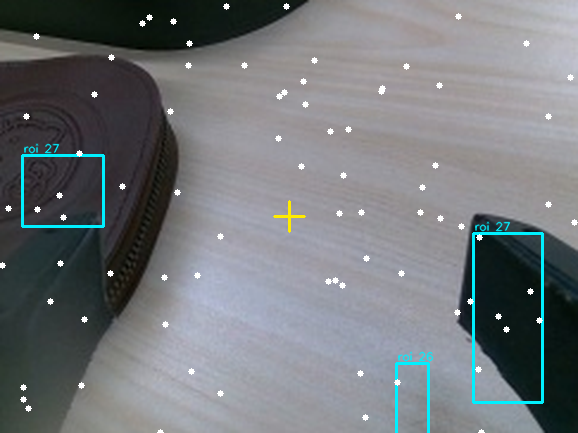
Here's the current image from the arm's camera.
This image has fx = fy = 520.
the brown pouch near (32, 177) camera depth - 15.8 cm
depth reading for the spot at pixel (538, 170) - 17.0 cm
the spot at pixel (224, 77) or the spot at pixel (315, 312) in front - the spot at pixel (315, 312)
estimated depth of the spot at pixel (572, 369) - 7.4 cm
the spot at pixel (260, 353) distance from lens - 14.9 cm
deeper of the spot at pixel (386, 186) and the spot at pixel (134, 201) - the spot at pixel (386, 186)
